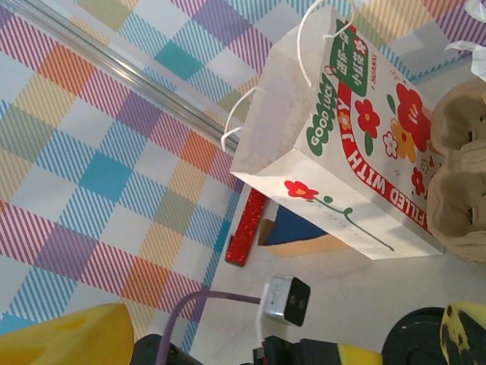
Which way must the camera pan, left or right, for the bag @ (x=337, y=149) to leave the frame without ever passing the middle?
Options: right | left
left
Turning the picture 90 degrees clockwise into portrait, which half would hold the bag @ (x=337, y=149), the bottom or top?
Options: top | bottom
bottom
